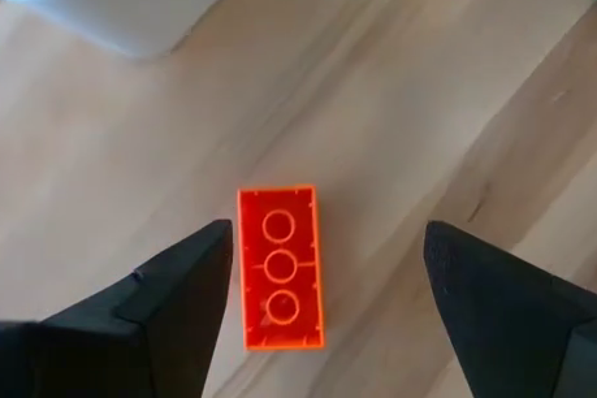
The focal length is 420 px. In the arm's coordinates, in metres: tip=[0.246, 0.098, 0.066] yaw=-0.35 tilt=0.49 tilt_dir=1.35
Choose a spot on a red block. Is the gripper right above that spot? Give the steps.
Red block: at (278, 271)
Going straight down, the gripper lands at: (334, 235)
Offset right in the picture: about -0.023 m
Offset up in the picture: about -0.014 m
Picture right, in the arm's axes = (cos(yaw), sin(yaw)) = (cos(-0.35), sin(-0.35)) = (0.939, -0.343)
Picture up, in the arm's axes = (-sin(yaw), cos(yaw)) = (0.343, 0.939)
Move = offset right * picture right + offset up * picture up = -0.023 * (0.939, -0.343) + (-0.014) * (0.343, 0.939) = (-0.026, -0.005) m
New position = tip + move = (0.246, 0.098) + (-0.026, -0.005) = (0.220, 0.093) m
Distance to move = sqrt((-0.026)^2 + (-0.005)^2) = 0.026 m
Lined up (within 0.02 m)? 0.026 >= 0.02, so no
